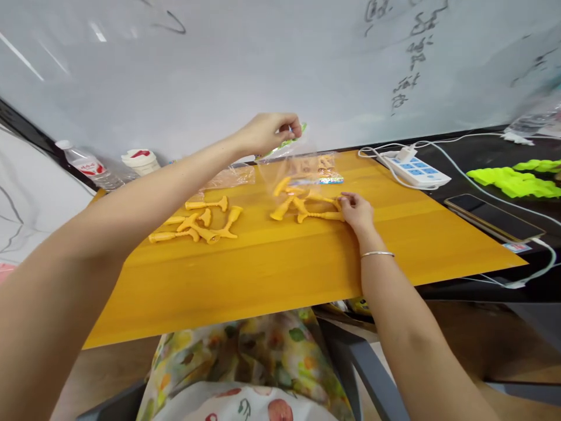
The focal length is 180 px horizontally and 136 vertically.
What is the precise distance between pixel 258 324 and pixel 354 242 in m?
0.367

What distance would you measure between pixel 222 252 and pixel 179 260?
8.9 centimetres

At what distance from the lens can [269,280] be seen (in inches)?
13.95

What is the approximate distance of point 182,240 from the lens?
1.376ft

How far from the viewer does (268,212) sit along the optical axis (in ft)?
1.658

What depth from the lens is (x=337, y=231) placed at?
0.459m

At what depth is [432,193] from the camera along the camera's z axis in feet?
1.918

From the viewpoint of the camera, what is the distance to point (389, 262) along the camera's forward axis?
1.178ft

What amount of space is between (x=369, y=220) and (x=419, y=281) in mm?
209

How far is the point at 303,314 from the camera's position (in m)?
0.573

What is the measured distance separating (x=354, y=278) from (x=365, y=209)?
0.187 meters

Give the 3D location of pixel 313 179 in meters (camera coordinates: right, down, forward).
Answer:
(0.096, -0.126, 0.576)

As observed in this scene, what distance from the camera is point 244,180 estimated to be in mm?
571

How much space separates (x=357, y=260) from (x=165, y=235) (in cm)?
45.0

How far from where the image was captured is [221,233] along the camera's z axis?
0.438m

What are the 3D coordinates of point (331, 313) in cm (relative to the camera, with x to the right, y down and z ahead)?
(20.0, 55.0, 78.6)

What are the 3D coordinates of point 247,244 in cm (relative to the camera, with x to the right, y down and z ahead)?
(-7.8, 10.0, 41.4)

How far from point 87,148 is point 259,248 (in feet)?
2.085
